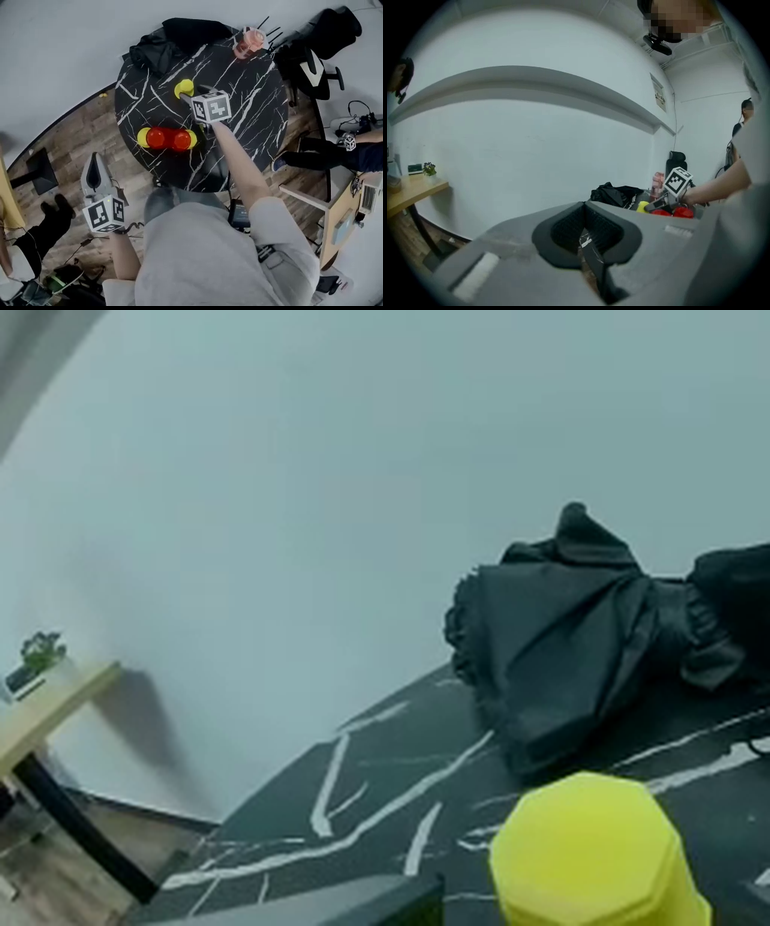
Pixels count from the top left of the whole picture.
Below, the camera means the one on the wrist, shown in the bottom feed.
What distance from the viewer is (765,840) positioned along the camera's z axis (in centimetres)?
12.1

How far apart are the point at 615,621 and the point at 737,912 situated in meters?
0.181

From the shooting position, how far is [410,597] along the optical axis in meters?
0.663

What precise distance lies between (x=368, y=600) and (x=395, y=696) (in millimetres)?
348

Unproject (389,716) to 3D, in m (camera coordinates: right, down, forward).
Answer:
(0.002, 0.073, 0.343)

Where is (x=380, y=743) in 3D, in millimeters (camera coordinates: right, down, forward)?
(-6, 86, 316)

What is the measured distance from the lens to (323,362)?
22.21 inches

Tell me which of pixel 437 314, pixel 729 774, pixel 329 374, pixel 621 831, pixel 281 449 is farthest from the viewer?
pixel 281 449

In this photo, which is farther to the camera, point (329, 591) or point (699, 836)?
point (329, 591)

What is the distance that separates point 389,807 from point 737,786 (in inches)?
7.38

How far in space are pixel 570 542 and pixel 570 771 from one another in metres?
0.147

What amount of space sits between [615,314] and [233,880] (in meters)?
0.559

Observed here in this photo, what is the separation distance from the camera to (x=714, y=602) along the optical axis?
200 millimetres

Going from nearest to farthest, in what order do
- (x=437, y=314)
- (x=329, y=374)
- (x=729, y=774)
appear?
(x=729, y=774) → (x=437, y=314) → (x=329, y=374)

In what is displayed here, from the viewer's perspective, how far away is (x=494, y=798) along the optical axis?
22.1cm

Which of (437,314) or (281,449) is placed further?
(281,449)

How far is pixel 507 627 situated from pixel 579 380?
1.091 feet

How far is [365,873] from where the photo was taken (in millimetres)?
216

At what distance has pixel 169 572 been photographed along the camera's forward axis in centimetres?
93.6

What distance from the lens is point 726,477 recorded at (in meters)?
0.372

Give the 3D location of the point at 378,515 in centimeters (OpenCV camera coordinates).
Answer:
(-1.3, -13.6, 62.5)

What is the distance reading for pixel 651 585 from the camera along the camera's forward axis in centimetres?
22.7

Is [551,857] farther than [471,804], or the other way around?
[471,804]
